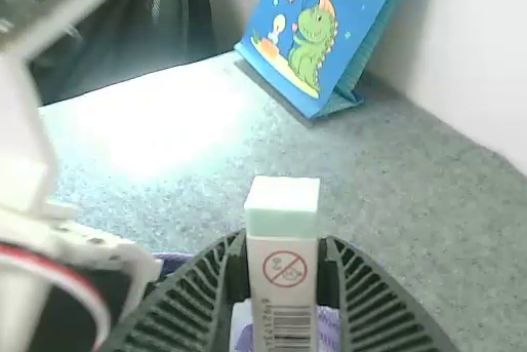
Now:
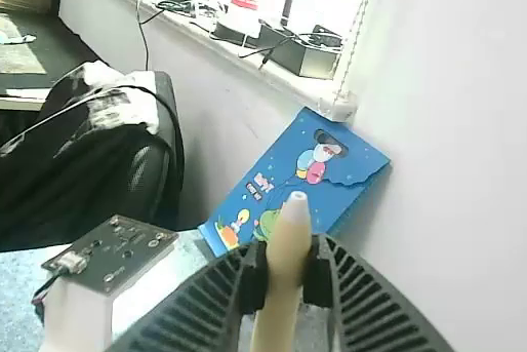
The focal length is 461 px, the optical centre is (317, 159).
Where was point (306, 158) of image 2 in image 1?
out of view
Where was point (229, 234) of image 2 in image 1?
[268, 47]
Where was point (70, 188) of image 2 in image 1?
[94, 34]
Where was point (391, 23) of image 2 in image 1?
out of view
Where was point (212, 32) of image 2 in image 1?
out of view
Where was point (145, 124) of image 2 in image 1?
out of view
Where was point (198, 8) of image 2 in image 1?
out of view
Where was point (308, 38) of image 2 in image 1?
out of view
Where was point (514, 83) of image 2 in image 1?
out of view
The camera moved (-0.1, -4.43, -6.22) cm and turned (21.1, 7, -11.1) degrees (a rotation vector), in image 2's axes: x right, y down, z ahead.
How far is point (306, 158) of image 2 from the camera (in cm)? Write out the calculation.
Match in image 1: out of view, so can't triangulate
Depth by eye ≈ 64.5 cm
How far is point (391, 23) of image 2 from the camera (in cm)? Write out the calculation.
Match in image 1: out of view, so can't triangulate
Depth by eye ≈ 58.4 cm
